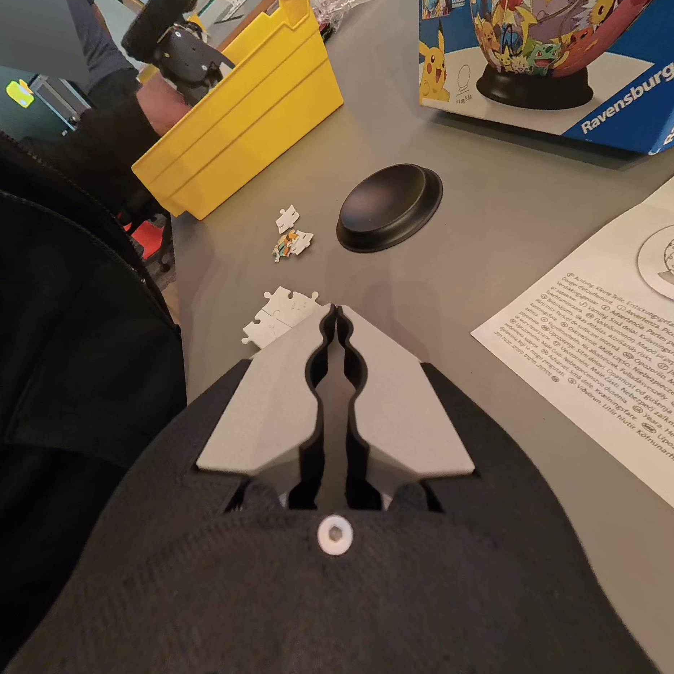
farther of the point at (x=77, y=241) and the point at (x=343, y=404)	The point at (x=77, y=241).
further back: the point at (x=637, y=512) or the point at (x=106, y=323)	The point at (x=106, y=323).
measured distance the point at (x=469, y=216) to the point at (x=637, y=512)	0.17m.
depth of the point at (x=22, y=156)	0.21m.
